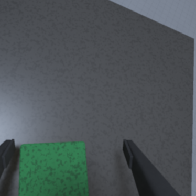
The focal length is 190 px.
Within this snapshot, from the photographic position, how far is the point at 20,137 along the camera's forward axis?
208 millimetres

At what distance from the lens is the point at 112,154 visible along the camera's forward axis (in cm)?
24.2

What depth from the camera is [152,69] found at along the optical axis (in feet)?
1.02

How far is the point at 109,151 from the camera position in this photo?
0.24 meters

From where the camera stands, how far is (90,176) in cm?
22.3

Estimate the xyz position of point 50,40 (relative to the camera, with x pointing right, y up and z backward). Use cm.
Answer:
(-6.9, 8.1, -26.0)

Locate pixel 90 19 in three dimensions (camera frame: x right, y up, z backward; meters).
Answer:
(-0.014, 0.125, -0.297)

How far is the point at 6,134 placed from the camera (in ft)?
0.67

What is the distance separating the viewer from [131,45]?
0.31 m

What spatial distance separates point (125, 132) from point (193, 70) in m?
0.18

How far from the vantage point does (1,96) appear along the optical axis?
0.699 feet

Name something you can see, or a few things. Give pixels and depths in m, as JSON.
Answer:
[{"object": "sponge", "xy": [53, 182], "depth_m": 0.178}]
